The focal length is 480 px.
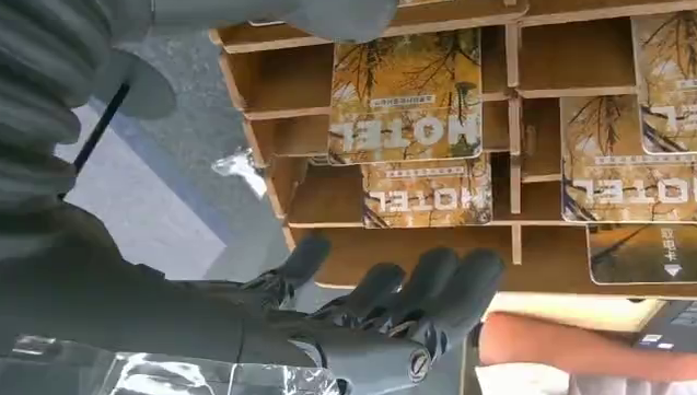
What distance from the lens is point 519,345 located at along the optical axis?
530 mm

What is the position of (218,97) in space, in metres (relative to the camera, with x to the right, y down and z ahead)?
(-0.376, -0.290, 1.437)

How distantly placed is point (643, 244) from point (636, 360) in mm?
509

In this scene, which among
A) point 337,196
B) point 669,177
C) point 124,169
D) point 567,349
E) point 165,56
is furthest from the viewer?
point 124,169

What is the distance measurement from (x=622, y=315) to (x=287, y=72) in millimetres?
503

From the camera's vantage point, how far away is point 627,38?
0.498ft

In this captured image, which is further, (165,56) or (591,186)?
(165,56)

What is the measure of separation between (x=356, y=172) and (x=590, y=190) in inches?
3.93

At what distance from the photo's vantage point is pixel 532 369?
511 mm

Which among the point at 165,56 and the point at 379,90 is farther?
the point at 165,56

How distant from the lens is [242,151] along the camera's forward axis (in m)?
1.603

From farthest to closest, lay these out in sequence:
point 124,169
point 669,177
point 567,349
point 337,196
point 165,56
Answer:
point 124,169 → point 165,56 → point 567,349 → point 337,196 → point 669,177

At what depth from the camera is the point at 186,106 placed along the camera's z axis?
149.8cm

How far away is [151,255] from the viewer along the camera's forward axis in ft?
8.288

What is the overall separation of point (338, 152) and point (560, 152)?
0.081 m

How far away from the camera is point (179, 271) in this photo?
104.47 inches

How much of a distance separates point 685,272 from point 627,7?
9.1cm

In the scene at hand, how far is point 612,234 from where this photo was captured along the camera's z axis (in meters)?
0.163

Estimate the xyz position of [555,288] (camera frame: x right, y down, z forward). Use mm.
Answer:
(85, 37, 185)

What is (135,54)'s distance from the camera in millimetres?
1351

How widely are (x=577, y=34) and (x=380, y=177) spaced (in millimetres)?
90

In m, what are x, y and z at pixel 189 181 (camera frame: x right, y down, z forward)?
(-0.595, -0.061, 1.859)

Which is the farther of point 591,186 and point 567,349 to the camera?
point 567,349
